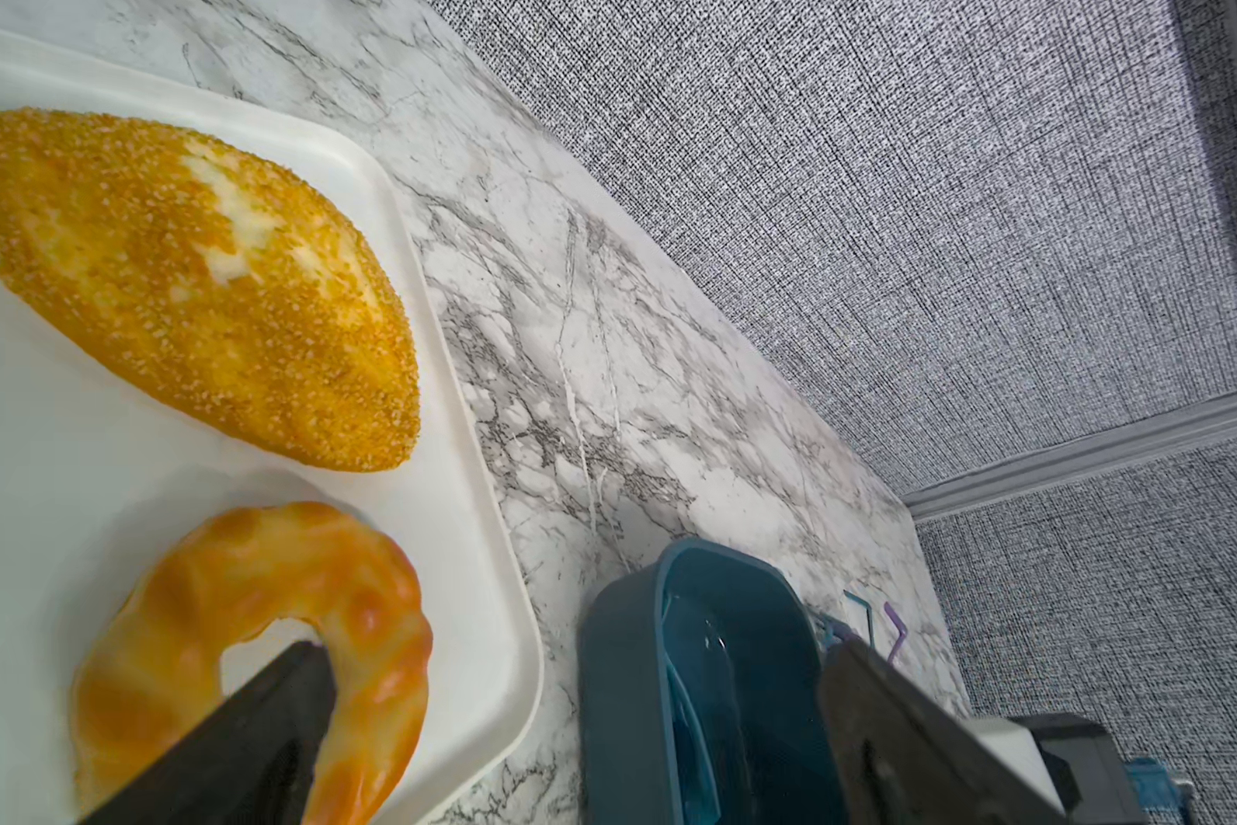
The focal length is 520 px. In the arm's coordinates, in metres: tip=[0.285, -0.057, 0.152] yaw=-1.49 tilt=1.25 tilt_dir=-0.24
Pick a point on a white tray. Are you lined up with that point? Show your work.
White tray: pixel (5, 482)
Spot straight below the gripper: (281, 725)
Offset right in the image ≈ -0.096 m
Offset up in the image ≈ 0.052 m
Image right, in the arm's axes = (cos(yaw), sin(yaw)) = (cos(-1.49), sin(-1.49)) = (0.081, -0.997)
Image up, in the arm's axes = (-sin(yaw), cos(yaw)) = (0.997, 0.081)
Move = offset right * image right + offset up * image up = -0.096 * (0.081, -0.997) + 0.052 * (0.997, 0.081) = (0.044, 0.100) m
New position = tip + move = (0.285, -0.057) + (0.044, 0.100) = (0.329, 0.043) m
Length of the move = sqrt(0.044^2 + 0.100^2) = 0.109 m
Lined up (within 0.02 m)? 0.109 >= 0.02, so no
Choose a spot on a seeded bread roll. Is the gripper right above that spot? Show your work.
Seeded bread roll: pixel (171, 248)
Spot straight below the gripper: (281, 725)
Offset right in the image ≈ -0.088 m
Offset up in the image ≈ 0.113 m
Image right, in the arm's axes = (cos(yaw), sin(yaw)) = (cos(-1.49), sin(-1.49)) = (0.081, -0.997)
Image up, in the arm's axes = (-sin(yaw), cos(yaw)) = (0.997, 0.081)
Move = offset right * image right + offset up * image up = -0.088 * (0.081, -0.997) + 0.113 * (0.997, 0.081) = (0.106, 0.097) m
New position = tip + move = (0.285, -0.057) + (0.106, 0.097) = (0.391, 0.040) m
Length of the move = sqrt(0.106^2 + 0.097^2) = 0.144 m
Lined up (within 0.02 m)? 0.144 >= 0.02, so no
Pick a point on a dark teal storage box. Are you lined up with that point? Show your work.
Dark teal storage box: pixel (700, 656)
Spot straight below the gripper: (281, 725)
Offset right in the image ≈ 0.236 m
Offset up in the image ≈ 0.047 m
Image right, in the arm's axes = (cos(yaw), sin(yaw)) = (cos(-1.49), sin(-1.49)) = (0.081, -0.997)
Image up, in the arm's axes = (-sin(yaw), cos(yaw)) = (0.997, 0.081)
Move = offset right * image right + offset up * image up = 0.236 * (0.081, -0.997) + 0.047 * (0.997, 0.081) = (0.066, -0.231) m
New position = tip + move = (0.285, -0.057) + (0.066, -0.231) = (0.351, -0.288) m
Length of the move = sqrt(0.066^2 + (-0.231)^2) = 0.240 m
Lined up (within 0.02 m)? 0.240 >= 0.02, so no
